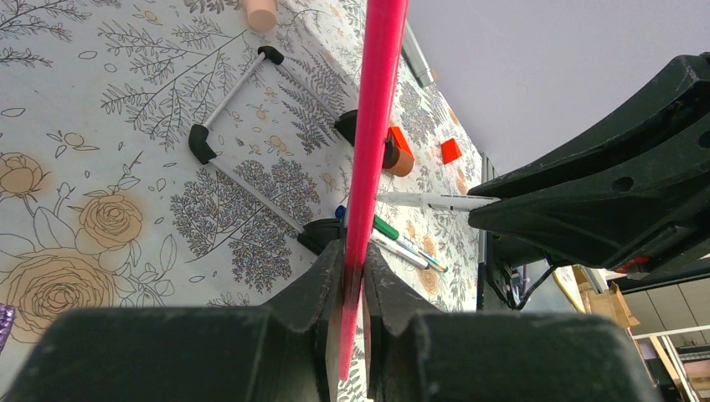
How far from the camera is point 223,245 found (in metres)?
0.216

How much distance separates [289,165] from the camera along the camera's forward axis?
291mm

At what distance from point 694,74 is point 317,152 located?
0.827 ft

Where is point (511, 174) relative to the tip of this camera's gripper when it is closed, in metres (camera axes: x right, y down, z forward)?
(0.091, -0.036, 0.056)

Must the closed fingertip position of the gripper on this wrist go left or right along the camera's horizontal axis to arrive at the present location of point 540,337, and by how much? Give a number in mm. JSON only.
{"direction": "right", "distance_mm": 19}

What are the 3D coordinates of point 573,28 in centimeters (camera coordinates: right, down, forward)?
(40.9, -33.3, 67.4)

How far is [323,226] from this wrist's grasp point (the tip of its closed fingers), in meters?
0.133

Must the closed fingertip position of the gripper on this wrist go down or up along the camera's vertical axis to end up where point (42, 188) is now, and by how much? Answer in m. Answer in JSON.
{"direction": "up", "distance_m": 0.026}

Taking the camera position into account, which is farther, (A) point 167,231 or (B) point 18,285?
(A) point 167,231

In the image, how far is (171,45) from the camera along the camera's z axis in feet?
0.800

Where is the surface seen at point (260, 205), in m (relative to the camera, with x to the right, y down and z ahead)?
(-0.067, 0.001, 0.251)

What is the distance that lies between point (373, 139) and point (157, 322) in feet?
0.191

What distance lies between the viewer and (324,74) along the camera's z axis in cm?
39.6

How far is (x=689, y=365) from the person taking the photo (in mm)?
3013

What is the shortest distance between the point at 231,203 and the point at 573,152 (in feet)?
0.661

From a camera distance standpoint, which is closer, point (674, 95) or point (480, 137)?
point (674, 95)

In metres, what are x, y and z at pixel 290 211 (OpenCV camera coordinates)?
(-0.050, 0.005, 0.272)

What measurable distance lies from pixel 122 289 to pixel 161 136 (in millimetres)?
92

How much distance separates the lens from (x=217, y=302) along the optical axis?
0.198 meters

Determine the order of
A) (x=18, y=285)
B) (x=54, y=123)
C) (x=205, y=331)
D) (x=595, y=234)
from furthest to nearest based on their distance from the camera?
1. (x=595, y=234)
2. (x=54, y=123)
3. (x=18, y=285)
4. (x=205, y=331)

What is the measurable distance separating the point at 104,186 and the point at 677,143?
261 mm

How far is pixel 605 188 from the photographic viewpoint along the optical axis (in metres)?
0.166

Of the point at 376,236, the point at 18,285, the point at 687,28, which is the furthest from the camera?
the point at 687,28

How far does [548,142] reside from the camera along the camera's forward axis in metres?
0.804

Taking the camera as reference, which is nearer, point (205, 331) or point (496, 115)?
point (205, 331)

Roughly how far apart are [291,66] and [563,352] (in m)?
0.362

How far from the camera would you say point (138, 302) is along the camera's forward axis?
0.168m
